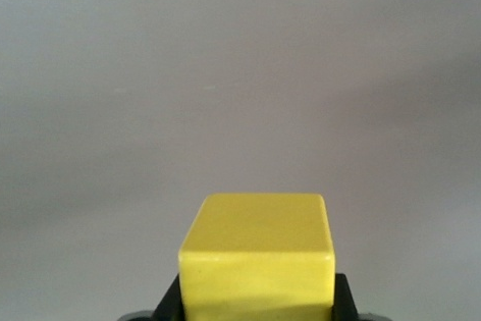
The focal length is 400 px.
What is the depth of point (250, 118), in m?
0.468
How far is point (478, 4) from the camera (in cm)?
42.9
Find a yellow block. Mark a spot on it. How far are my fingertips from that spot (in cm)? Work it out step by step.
Where the fingertips would meet: at (264, 294), depth ~ 16.4 cm
Yellow block: at (258, 267), depth ~ 13.7 cm
Ahead = object depth - fingertip depth = 13.7 - 16.4 = -2.7 cm
Right of the fingertips ~ -0.1 cm
Down from the fingertips ~ -1.9 cm
Total distance = sqrt(ahead**2 + right**2 + down**2) = sqrt((-2.7)**2 + (-0.1)**2 + (-1.9)**2) = 3.3 cm
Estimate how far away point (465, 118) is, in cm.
48.9
